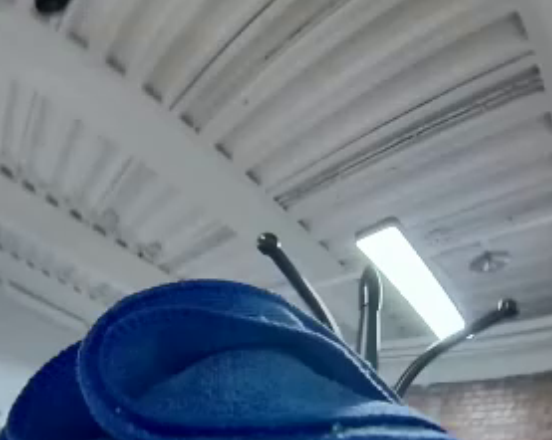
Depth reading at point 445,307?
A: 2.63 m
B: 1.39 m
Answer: B
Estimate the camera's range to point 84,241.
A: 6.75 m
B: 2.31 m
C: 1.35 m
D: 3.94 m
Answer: B
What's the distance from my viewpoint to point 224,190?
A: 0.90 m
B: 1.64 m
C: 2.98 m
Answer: B
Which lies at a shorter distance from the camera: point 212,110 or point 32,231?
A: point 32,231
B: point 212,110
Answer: B
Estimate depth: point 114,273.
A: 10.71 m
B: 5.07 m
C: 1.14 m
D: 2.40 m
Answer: D
